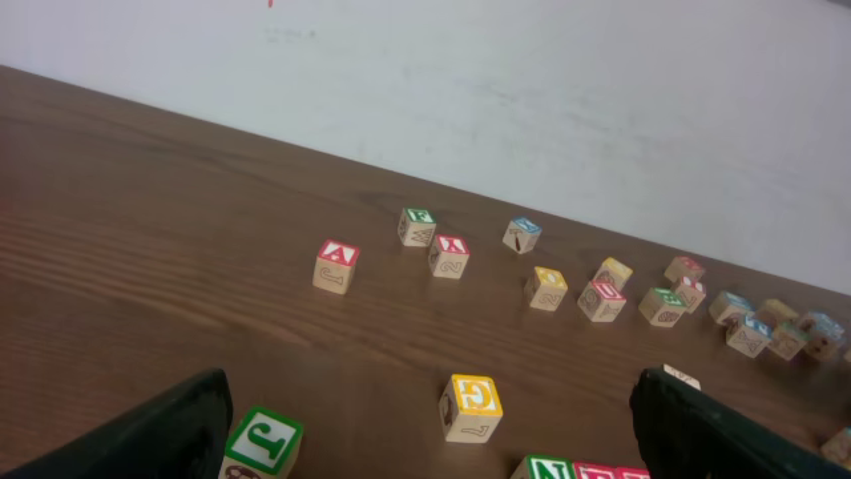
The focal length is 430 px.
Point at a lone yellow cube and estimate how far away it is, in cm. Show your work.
Pixel: (474, 407)
Edge pixels: (470, 375), (470, 443)
Size in pixels = 443 - 375 = 68 px
Physical size ≈ 4.3 cm
Depth = focal length · physical size / size in pixels = 430 · 4.3 / 68 = 27.2 cm
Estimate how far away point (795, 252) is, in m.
0.684
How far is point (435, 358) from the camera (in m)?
0.340
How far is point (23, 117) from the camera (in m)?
0.465
